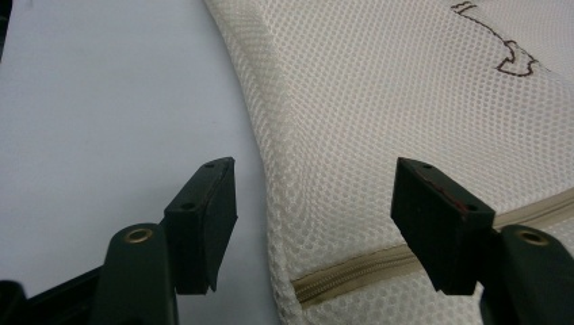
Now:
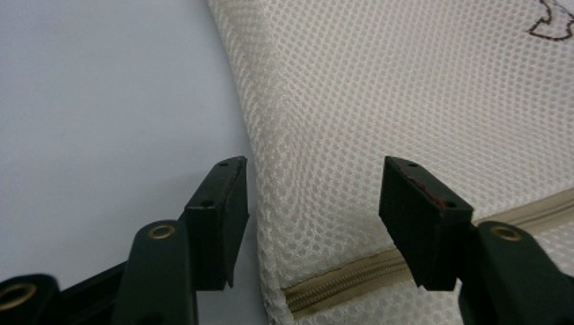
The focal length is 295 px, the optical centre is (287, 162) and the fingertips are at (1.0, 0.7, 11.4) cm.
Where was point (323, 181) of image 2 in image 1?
[325, 188]
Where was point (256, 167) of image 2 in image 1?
[266, 172]
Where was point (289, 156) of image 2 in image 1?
[296, 163]
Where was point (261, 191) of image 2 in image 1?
[272, 193]
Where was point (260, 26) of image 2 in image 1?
[269, 53]
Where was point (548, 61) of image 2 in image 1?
[515, 93]
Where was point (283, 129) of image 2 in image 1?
[291, 140]
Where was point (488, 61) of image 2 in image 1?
[464, 92]
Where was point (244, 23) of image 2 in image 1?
[254, 50]
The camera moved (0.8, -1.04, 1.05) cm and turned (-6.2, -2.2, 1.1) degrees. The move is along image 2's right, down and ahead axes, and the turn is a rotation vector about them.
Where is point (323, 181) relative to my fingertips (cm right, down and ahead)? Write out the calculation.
Match in image 1: (325, 188)
Lens distortion: small
With the camera's turn undone = (325, 188) rotated by (6.2, 2.2, -1.1) degrees = (337, 155)
Parallax in y = 155 - 181 = -26 px
Pixels from centre = 155 - 162 = -7 px
Depth = (focal length · move down - pixels from centre · move ahead) / parallax = (295 · (-1.04) - (-7) · 1.05) / (-26) = (-306.8 - (-7.35)) / (-26) = -299.45 / (-26) = 11.5 cm
Right of the camera = (x - centre x) · depth / focal length = (323 - 287) · 11.5 / 295 = 1.4 cm
Down from the camera = (y - centre y) · depth / focal length = (181 - 162) · 11.5 / 295 = 0.7 cm
Offset = (right, down, depth) - fingertips = (1.4, 0.7, 11.5) - (1.0, 0.7, 11.4) = (0.4, 0.0, 0.1) cm
Between the fingers? yes
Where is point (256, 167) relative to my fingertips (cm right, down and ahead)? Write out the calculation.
Match in image 1: (266, 172)
Lens distortion: small
With the camera's turn undone = (266, 172) rotated by (6.2, 2.2, -1.1) degrees = (277, 140)
Parallax in y = 140 - 167 = -27 px
Pixels from centre = 140 - 162 = -22 px
Depth = (focal length · move down - pixels from centre · move ahead) / parallax = (295 · (-1.04) - (-22) · 1.05) / (-27) = (-306.8 - (-23.1)) / (-27) = -283.7 / (-27) = 10.5 cm
Right of the camera = (x - centre x) · depth / focal length = (256 - 287) · 10.5 / 295 = -1.1 cm
Down from the camera = (y - centre y) · depth / focal length = (167 - 162) · 10.5 / 295 = 0.2 cm
Offset = (right, down, depth) - fingertips = (-1.1, 0.2, 10.5) - (1.0, 0.7, 11.4) = (-2.1, -0.5, -0.9) cm
Between the fingers? maybe
